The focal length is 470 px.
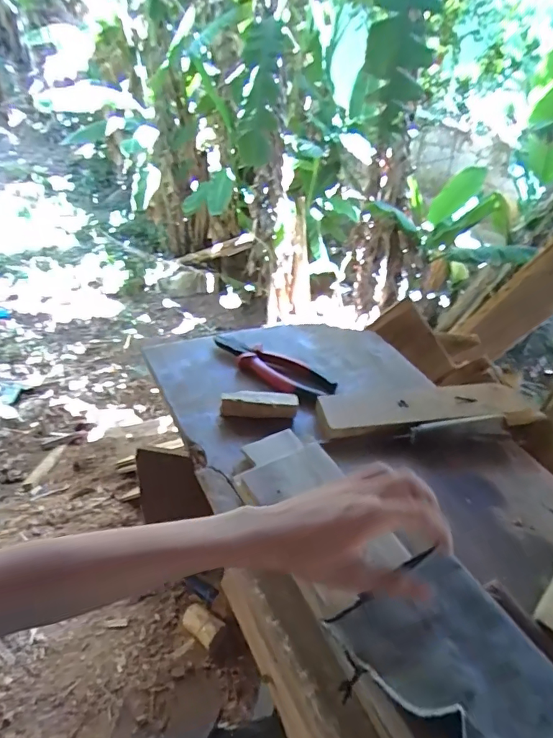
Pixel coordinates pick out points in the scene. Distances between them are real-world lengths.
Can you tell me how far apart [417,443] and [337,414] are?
9.8 cm

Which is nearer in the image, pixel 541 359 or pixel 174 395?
pixel 174 395

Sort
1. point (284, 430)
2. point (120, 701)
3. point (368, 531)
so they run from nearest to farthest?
point (368, 531) → point (284, 430) → point (120, 701)

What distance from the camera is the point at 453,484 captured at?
1.715 ft

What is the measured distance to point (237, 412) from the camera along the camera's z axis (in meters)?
0.555

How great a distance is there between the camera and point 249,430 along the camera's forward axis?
542mm

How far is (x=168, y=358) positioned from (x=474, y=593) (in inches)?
18.32

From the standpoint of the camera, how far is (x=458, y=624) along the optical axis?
1.118 feet

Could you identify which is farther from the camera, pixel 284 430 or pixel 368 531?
pixel 284 430

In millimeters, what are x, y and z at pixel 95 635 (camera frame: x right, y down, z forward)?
(-412, 607, 1073)

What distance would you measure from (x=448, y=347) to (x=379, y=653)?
1.938 feet

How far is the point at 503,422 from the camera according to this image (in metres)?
0.576

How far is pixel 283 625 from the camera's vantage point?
387 millimetres

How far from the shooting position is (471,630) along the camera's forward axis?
33.7 cm

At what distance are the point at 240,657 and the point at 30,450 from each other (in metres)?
1.726

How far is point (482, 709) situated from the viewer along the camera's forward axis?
29.8cm

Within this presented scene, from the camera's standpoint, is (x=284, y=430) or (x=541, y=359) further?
(x=541, y=359)

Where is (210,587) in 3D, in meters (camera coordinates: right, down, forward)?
(-0.161, 0.531, 1.144)

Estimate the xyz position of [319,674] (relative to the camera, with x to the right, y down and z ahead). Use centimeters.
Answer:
(3.3, 23.1, 35.6)

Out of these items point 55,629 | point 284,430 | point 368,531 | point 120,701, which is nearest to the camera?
point 368,531

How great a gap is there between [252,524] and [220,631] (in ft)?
2.849

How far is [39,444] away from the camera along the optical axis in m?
2.405

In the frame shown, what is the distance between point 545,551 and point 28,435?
2588 mm
